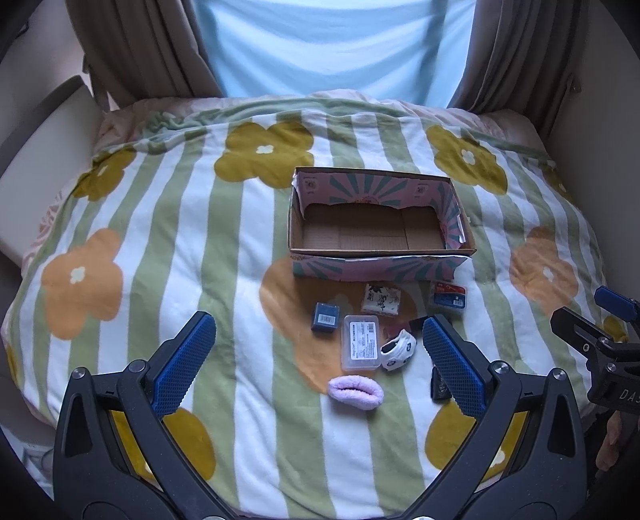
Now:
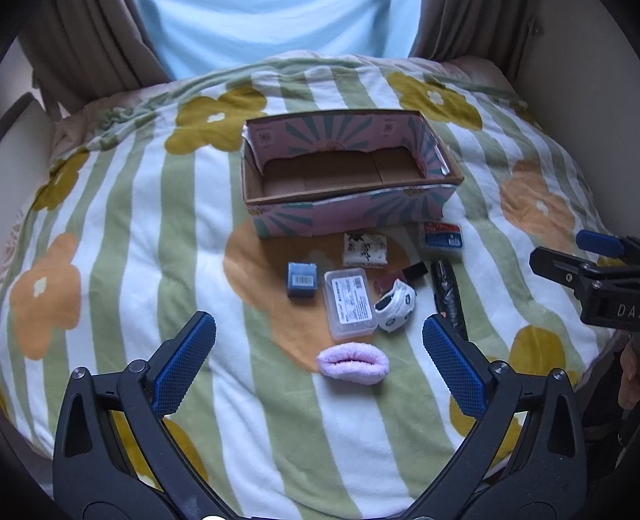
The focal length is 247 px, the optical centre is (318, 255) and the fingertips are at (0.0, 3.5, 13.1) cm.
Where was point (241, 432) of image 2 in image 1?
[253, 432]
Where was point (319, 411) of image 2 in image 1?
[321, 425]
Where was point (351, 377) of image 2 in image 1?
[351, 402]
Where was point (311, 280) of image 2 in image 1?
[333, 320]
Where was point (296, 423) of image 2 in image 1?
[300, 431]
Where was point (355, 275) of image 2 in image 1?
[370, 321]
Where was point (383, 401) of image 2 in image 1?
[373, 425]
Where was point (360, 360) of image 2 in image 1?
[361, 390]
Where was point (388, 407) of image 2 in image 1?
[376, 431]
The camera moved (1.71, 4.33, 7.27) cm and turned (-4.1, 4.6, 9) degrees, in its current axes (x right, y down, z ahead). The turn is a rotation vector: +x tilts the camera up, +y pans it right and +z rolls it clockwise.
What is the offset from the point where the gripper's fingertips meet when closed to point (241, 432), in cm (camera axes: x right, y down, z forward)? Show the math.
Match in image 1: (253, 432)
Lens distortion: too large to triangulate
Depth by eye ~ 25.6 cm
Right of the camera ~ -10.3 cm
Down from the camera ~ 23.6 cm
From the fingertips = (right, down, depth) - fingertips = (-10.3, 23.6, 25.6) - (0.0, 3.5, 13.1) = (-10.3, 20.1, 12.5) cm
If I closed now, would that point be between the fingertips? no
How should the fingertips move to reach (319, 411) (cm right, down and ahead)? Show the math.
Match in image 1: (321, 425)
Lens distortion: too large to triangulate
Depth by eye ~ 27.7 cm
Right of the camera ~ 0.2 cm
Down from the camera ~ 20.4 cm
From the fingertips = (right, down, depth) - fingertips = (0.2, 20.4, 27.7) - (0.0, 3.5, 13.1) = (0.2, 16.9, 14.6) cm
If I closed now, would that point be between the fingertips? no
